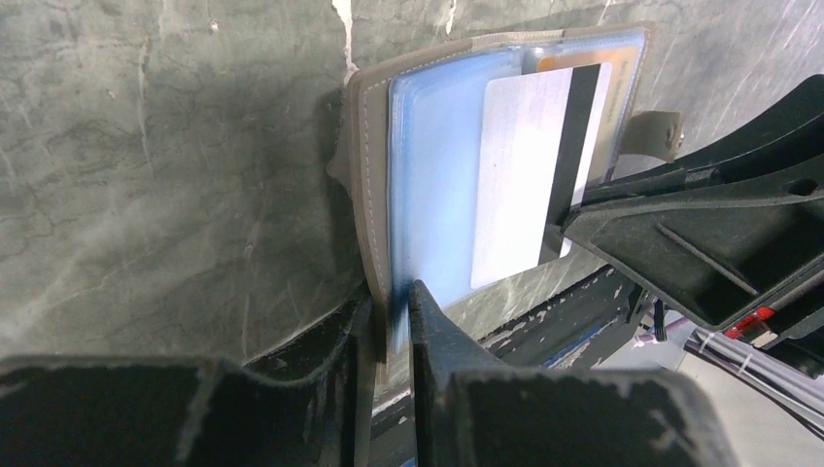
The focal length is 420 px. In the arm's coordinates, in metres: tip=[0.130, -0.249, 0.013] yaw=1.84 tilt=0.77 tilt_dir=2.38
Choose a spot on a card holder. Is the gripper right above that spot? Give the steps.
Card holder: at (429, 175)
Going straight down, the gripper lands at: (393, 285)
Error right in the picture ≈ 0.010 m
Error up in the picture ≈ 0.041 m
Picture right, in the arm's axes = (cos(yaw), sin(yaw)) = (cos(1.84), sin(1.84)) = (-0.266, 0.964)
Picture up, in the arm's axes = (-sin(yaw), cos(yaw)) = (-0.964, -0.266)
Move = error right * picture right + error up * picture up = 0.010 * (-0.266, 0.964) + 0.041 * (-0.964, -0.266) = (-0.042, -0.001) m
New position = tip + move = (0.130, -0.249) + (-0.042, -0.001) = (0.088, -0.250) m
Length of the move = sqrt((-0.042)^2 + (-0.001)^2) = 0.042 m
Lined up (within 0.02 m)? 0.042 >= 0.02, so no
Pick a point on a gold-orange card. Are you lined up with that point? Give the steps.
Gold-orange card: at (583, 60)
Going straight down, the gripper lands at: (393, 285)
Error right in the picture ≈ 0.075 m
Error up in the picture ≈ 0.070 m
Picture right, in the arm's axes = (cos(yaw), sin(yaw)) = (cos(1.84), sin(1.84)) = (-0.266, 0.964)
Picture up, in the arm's axes = (-sin(yaw), cos(yaw)) = (-0.964, -0.266)
Move = error right * picture right + error up * picture up = 0.075 * (-0.266, 0.964) + 0.070 * (-0.964, -0.266) = (-0.087, 0.054) m
New position = tip + move = (0.130, -0.249) + (-0.087, 0.054) = (0.043, -0.195) m
Length of the move = sqrt((-0.087)^2 + 0.054^2) = 0.102 m
Lined up (within 0.02 m)? 0.102 >= 0.02, so no
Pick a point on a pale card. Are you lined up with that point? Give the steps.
Pale card: at (526, 165)
Going straight down, the gripper lands at: (393, 285)
Error right in the picture ≈ 0.055 m
Error up in the picture ≈ 0.036 m
Picture right, in the arm's axes = (cos(yaw), sin(yaw)) = (cos(1.84), sin(1.84)) = (-0.266, 0.964)
Picture up, in the arm's axes = (-sin(yaw), cos(yaw)) = (-0.964, -0.266)
Move = error right * picture right + error up * picture up = 0.055 * (-0.266, 0.964) + 0.036 * (-0.964, -0.266) = (-0.049, 0.043) m
New position = tip + move = (0.130, -0.249) + (-0.049, 0.043) = (0.081, -0.206) m
Length of the move = sqrt((-0.049)^2 + 0.043^2) = 0.065 m
Lined up (within 0.02 m)? 0.065 >= 0.02, so no
